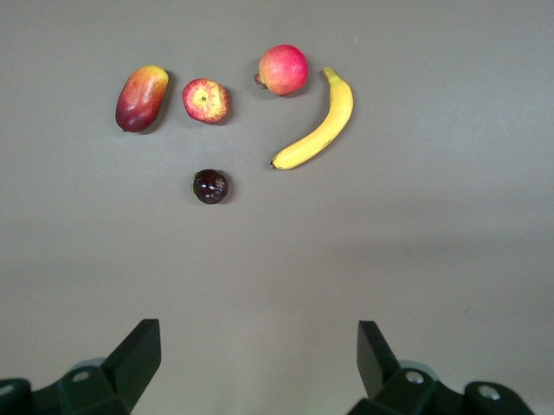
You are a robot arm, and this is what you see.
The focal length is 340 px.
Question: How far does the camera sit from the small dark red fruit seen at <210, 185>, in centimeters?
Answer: Roughly 56.4 centimeters

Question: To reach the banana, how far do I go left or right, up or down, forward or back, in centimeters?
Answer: 5.7 centimeters right, 13.5 centimeters up and 40.7 centimeters forward

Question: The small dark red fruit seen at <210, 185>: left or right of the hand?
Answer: Left

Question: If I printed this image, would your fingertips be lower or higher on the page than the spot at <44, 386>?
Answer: Higher

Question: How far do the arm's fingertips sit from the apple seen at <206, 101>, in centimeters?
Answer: Roughly 44.9 centimeters

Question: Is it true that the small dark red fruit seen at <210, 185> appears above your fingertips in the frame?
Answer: Yes

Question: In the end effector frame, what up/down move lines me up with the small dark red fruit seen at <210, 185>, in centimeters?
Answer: 7.0 centimeters up

